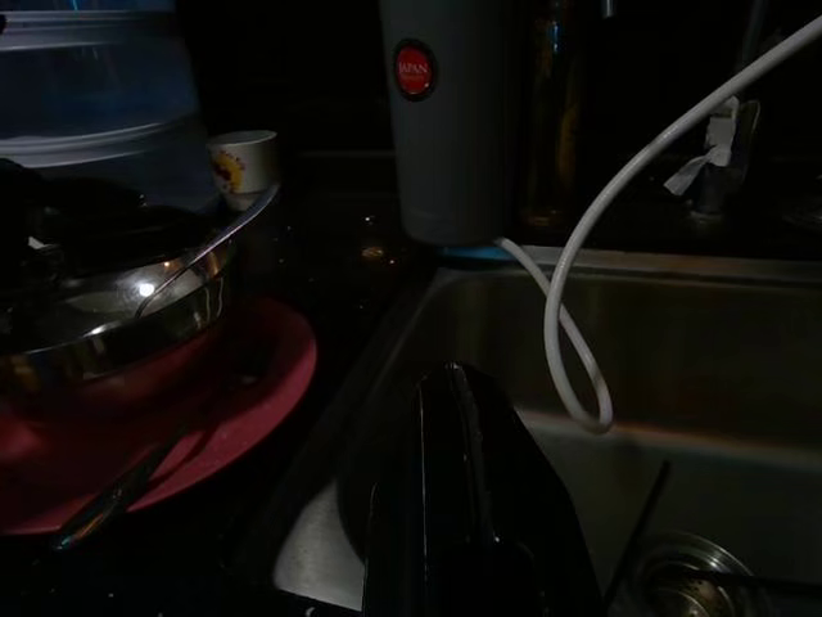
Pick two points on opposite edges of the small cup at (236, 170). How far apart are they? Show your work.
Physical size ≈ 7.3 cm
Edges: (215, 173), (277, 166)
Size in the image = √((277 − 215)² + (173 − 166)²) = 62 px
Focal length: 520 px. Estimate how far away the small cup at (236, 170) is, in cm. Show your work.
Distance = focal length × physical size ÷ size in the image = 520 × 7.3 ÷ 62 = 61.2 cm
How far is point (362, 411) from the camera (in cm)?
35.2
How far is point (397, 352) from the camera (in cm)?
41.7
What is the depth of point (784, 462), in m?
0.500
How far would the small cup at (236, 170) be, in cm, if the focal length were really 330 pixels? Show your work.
Distance = focal length × physical size ÷ size in the image = 330 × 7.3 ÷ 62 = 38.9 cm
